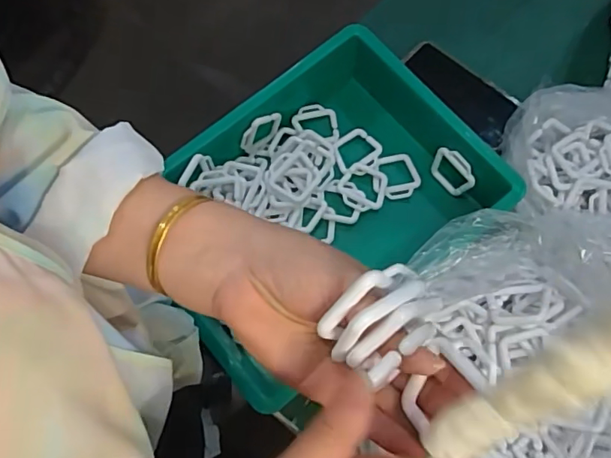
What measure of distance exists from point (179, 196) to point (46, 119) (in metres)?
0.089

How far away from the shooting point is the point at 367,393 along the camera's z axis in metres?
0.232

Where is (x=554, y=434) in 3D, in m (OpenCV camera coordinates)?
(0.213, 0.176, 0.451)

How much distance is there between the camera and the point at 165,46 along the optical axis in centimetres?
166.4

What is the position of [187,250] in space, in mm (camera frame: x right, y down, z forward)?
(-64, 12, 288)

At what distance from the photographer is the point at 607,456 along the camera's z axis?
422mm

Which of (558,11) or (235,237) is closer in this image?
(235,237)

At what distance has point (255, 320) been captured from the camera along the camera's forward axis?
10.79 inches

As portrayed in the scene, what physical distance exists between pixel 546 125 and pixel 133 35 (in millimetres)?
1431

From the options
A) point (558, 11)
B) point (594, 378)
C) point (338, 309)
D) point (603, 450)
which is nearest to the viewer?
point (594, 378)

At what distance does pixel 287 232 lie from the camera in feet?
0.941

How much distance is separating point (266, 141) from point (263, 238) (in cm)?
35.3

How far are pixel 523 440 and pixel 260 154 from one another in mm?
397

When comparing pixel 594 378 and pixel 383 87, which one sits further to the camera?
pixel 383 87

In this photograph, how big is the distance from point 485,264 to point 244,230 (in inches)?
10.74

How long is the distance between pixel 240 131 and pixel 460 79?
11.45 inches

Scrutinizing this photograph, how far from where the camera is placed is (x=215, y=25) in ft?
5.570

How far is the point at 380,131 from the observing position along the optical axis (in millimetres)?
627

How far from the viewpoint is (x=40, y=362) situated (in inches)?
7.25

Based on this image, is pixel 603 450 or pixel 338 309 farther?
pixel 603 450

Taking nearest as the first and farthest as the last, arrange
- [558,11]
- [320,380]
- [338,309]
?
[338,309]
[320,380]
[558,11]

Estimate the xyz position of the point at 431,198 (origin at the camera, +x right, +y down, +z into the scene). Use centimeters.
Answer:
(14.3, -3.4, 59.9)

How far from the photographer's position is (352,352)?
0.810 feet
